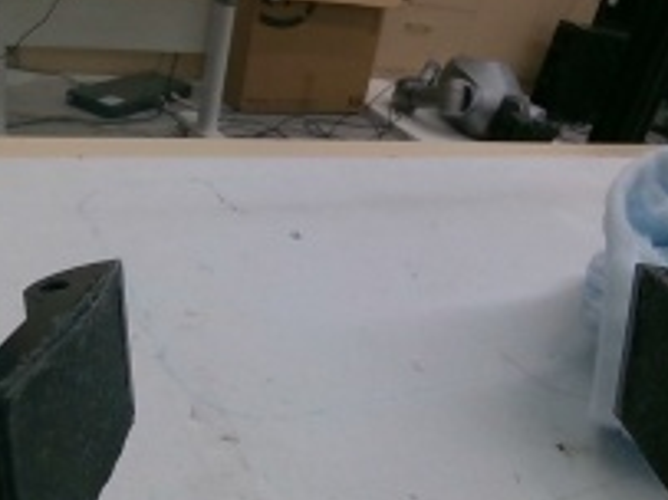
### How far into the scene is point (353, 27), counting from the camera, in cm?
255.6 centimeters

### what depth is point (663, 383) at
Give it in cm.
9.3 centimeters

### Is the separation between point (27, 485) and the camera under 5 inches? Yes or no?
yes

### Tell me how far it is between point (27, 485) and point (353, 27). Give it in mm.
2617 millimeters

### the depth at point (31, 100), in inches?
87.1 inches

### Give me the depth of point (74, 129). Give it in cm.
208.7 centimeters

